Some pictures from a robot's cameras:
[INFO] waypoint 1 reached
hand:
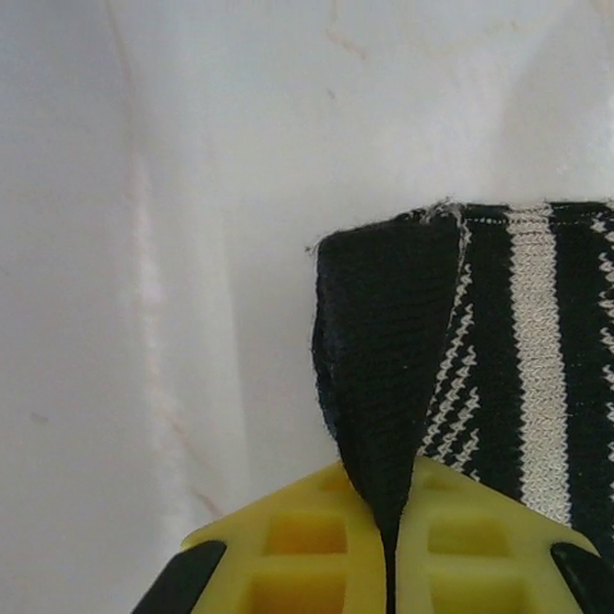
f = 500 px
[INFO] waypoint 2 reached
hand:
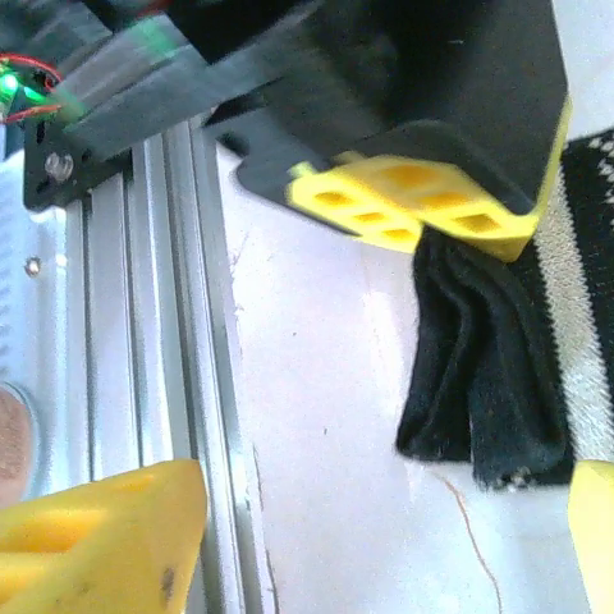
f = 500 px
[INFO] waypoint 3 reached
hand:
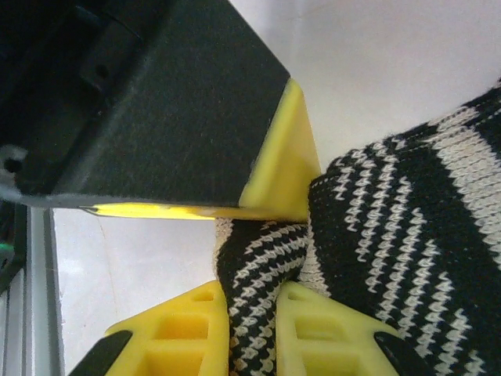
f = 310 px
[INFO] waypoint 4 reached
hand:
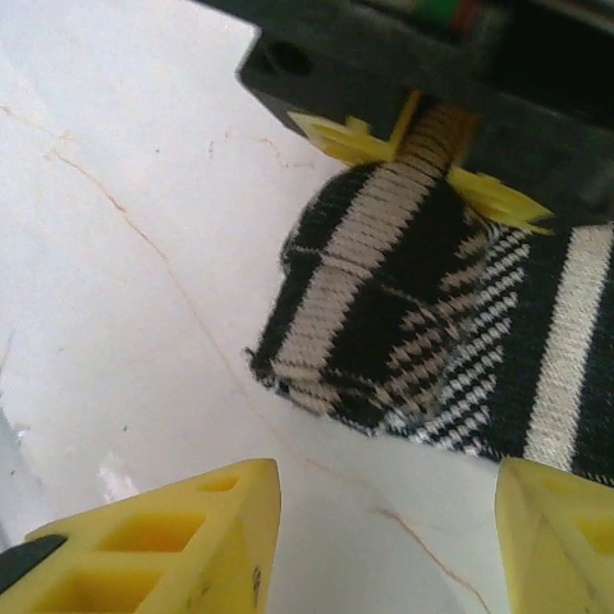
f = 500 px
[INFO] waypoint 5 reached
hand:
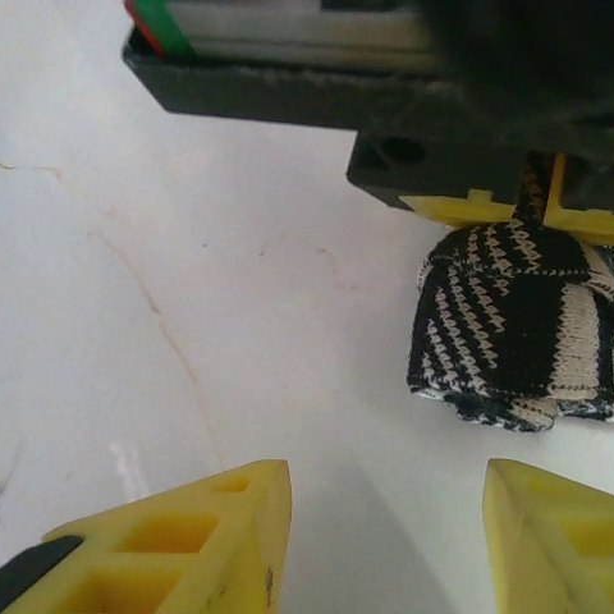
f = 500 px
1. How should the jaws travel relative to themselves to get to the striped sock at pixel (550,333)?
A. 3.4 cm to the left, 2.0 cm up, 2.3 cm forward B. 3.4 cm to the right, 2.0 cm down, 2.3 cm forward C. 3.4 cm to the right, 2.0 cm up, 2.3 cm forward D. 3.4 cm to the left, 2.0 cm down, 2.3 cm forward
C
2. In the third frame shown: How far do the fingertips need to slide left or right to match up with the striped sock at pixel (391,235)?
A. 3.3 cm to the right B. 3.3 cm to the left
A
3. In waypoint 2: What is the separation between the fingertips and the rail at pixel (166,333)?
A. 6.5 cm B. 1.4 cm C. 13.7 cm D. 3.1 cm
C
